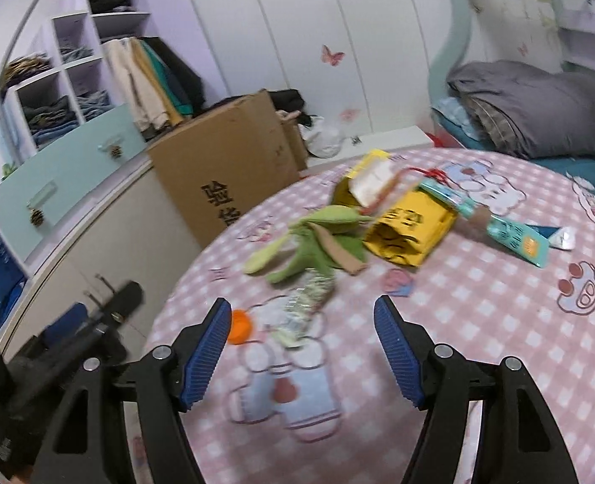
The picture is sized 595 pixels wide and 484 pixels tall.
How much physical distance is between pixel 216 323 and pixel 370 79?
1456 millimetres

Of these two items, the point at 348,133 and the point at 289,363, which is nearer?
the point at 289,363

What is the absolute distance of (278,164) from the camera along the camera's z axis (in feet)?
3.026

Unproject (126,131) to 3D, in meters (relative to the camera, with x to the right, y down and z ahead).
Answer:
(-0.711, -0.448, 0.836)

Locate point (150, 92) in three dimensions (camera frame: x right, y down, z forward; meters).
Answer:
(-0.635, -0.632, 0.849)

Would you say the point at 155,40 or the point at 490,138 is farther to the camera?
the point at 155,40

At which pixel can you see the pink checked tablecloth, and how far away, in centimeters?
(491,353), 12.4 centimeters

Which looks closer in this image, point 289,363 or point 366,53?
point 289,363

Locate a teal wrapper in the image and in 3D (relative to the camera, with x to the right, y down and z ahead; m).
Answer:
[512, 235], at (0.181, -0.003, 0.164)

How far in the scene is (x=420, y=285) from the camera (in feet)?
0.624

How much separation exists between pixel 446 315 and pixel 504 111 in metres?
0.946

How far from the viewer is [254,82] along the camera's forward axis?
1.243m

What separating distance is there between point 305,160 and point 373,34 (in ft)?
2.618

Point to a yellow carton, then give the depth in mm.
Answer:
[411,227], 195 mm

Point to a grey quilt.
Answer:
[537,109]

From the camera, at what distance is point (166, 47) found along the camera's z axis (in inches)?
37.92

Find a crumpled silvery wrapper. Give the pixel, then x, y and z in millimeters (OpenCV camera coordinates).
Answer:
[308, 301], at (9, 47, 203)

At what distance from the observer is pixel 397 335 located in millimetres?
87

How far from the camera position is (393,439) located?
112 mm

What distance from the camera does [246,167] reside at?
0.843m

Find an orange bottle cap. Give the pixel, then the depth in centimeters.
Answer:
[241,326], 21.3 centimeters

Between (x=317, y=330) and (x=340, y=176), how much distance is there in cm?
24.9

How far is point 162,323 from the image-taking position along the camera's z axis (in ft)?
0.829
